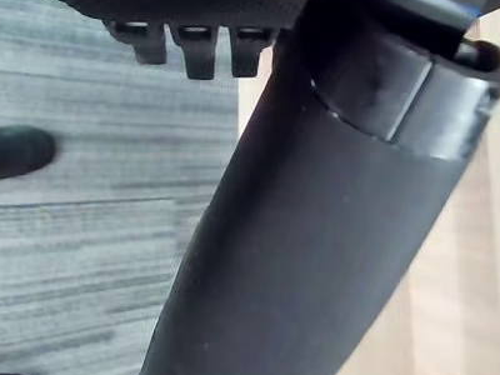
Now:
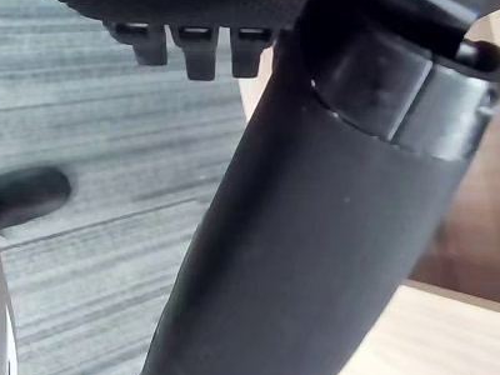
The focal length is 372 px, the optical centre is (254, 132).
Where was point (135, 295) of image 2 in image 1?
[93, 282]
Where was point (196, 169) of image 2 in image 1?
[180, 169]
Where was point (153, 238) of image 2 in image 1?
[123, 228]
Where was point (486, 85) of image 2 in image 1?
on the gripper
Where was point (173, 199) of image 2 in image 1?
[151, 194]
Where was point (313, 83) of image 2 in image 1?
on the gripper
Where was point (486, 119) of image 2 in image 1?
on the gripper
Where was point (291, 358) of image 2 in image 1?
on the gripper
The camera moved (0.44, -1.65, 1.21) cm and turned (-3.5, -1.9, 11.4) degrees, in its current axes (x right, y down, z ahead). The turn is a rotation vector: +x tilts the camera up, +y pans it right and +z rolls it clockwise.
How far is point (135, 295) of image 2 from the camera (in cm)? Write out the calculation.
Same point in image 1: (93, 282)
Lens distortion: small
Corrected for the turn = (93, 282) rotated by (3.5, 1.9, -11.4) degrees = (140, 281)
Parallax in y = 281 - 295 = -14 px
Pixels from centre = 281 - 132 = 149 px
Depth = (focal length * move down - pixels from centre * move ahead) / parallax = (372 * (-1.65) - 149 * 1.21) / (-14) = (-613.8 - 180.29) / (-14) = -794.09 / (-14) = 56.7 cm
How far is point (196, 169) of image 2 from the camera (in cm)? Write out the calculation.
Same point in image 1: (180, 169)
Lens distortion: small
Corrected for the turn = (180, 169) rotated by (3.5, 1.9, -11.4) degrees = (199, 159)
Parallax in y = 159 - 169 = -10 px
Pixels from centre = 159 - 132 = 27 px
Depth = (focal length * move down - pixels from centre * move ahead) / parallax = (372 * (-1.65) - 27 * 1.21) / (-10) = (-613.8 - 32.67) / (-10) = -646.47 / (-10) = 64.6 cm
